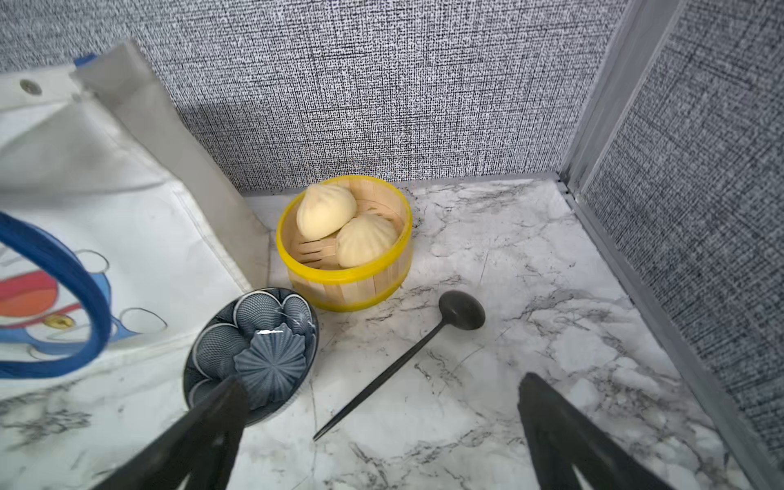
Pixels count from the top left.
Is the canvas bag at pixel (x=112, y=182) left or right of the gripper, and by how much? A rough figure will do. Left by 8 inches.
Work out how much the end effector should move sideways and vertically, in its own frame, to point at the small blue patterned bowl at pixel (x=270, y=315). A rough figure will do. Left by 5 inches, then down by 4 inches.
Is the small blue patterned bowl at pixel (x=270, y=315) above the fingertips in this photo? Yes.
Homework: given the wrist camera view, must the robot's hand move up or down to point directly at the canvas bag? Up.
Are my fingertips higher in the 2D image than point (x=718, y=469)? Yes.
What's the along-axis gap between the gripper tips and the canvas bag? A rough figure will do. 5 inches.
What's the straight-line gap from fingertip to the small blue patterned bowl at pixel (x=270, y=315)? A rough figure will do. 9 inches.
